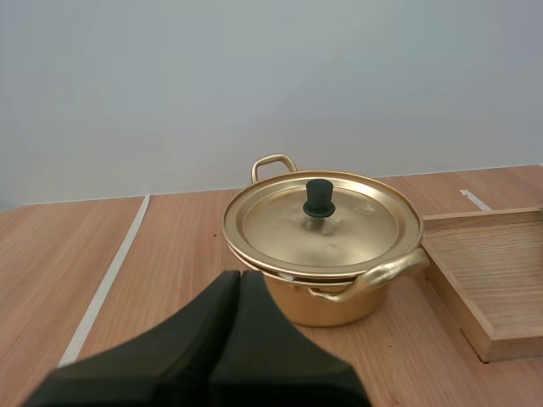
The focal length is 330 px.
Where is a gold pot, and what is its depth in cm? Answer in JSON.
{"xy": [328, 236], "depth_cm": 25.9}
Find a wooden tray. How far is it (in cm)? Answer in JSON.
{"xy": [485, 270], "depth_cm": 30.9}
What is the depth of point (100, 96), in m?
0.414
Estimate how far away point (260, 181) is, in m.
0.344
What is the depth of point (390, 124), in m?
0.465
